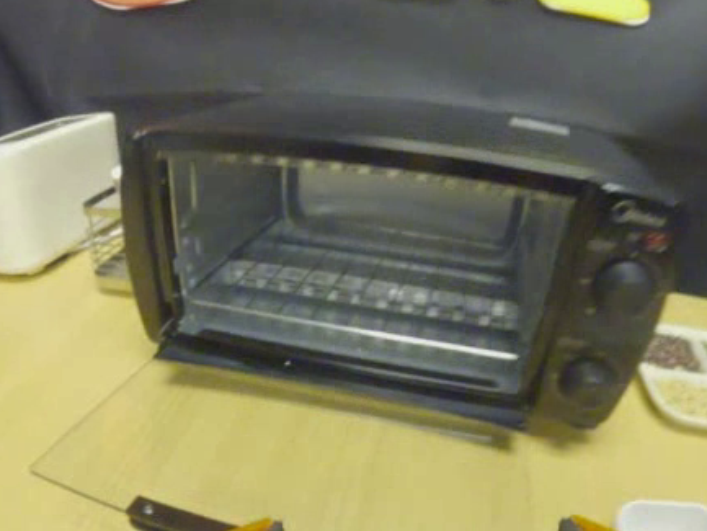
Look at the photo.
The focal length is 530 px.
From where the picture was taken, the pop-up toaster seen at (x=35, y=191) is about 19.6 in away.
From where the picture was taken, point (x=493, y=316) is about 15.8 in away.
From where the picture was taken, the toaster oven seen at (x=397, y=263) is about 19.2 in away.
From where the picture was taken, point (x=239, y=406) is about 14.2 in away.
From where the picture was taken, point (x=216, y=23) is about 25.1 in away.
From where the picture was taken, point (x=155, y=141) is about 12.5 in away.
